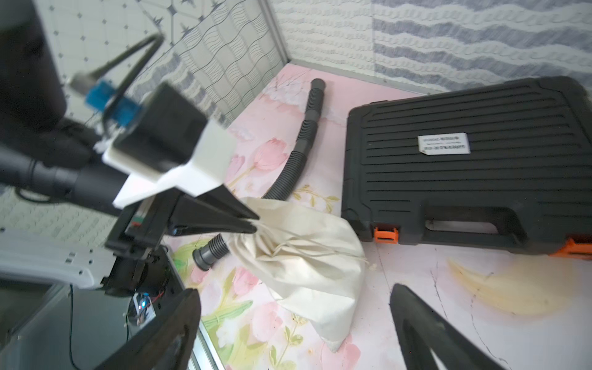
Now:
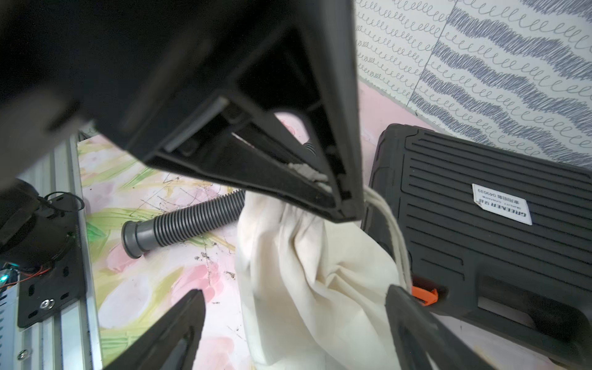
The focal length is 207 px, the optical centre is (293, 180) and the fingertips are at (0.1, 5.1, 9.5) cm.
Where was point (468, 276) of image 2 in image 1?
[415, 212]
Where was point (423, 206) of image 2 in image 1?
[379, 170]
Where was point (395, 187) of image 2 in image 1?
[356, 163]
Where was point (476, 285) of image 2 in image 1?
[422, 216]
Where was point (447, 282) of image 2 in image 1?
[399, 221]
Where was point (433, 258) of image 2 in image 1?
[388, 206]
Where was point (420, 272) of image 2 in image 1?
[379, 220]
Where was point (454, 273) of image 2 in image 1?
[404, 213]
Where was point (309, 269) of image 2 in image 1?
[252, 252]
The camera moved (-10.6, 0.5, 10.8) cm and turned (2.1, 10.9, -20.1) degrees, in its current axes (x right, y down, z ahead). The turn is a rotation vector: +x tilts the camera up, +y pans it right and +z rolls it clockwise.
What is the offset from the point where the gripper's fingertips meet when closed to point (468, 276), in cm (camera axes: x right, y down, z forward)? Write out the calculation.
In image 1: (415, 212)
Lens distortion: small
Corrected for the turn = (415, 212) rotated by (-2.1, -10.9, 20.1) degrees = (351, 248)
Disparity in x = 351 - 468 = -117 px
Pixels from centre = 351 - 293 = 58 px
Depth = (focal length * move right - pixels from centre * move ahead) / disparity = (207 * (-10.6) - 58 * 10.8) / (-117) = (-2194.2 - 626.4) / (-117) = -2820.6 / (-117) = 24.1 cm
Right of the camera: about 20.5 cm
Down from the camera: about 10.5 cm
From the fingertips = (right, down, depth) - fingertips = (20.5, 10.5, 24.1) - (0.1, 5.1, 9.5) = (20.4, 5.4, 14.6) cm
Is that point where the fingertips would close? no
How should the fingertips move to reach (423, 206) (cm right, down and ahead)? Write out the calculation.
In image 1: (379, 170)
Lens distortion: small
Corrected for the turn = (379, 170) rotated by (-2.1, -10.9, 20.1) degrees = (334, 200)
Disparity in x = 334 - 423 = -89 px
Pixels from centre = 334 - 293 = 41 px
Depth = (focal length * move right - pixels from centre * move ahead) / disparity = (207 * (-10.6) - 41 * 10.8) / (-89) = (-2194.2 - 442.8) / (-89) = -2637 / (-89) = 29.6 cm
Right of the camera: about 18.7 cm
Down from the camera: about 3.4 cm
From the fingertips = (right, down, depth) - fingertips = (18.7, 3.4, 29.6) - (0.1, 5.1, 9.5) = (18.6, -1.7, 20.1) cm
Is that point where the fingertips would close? no
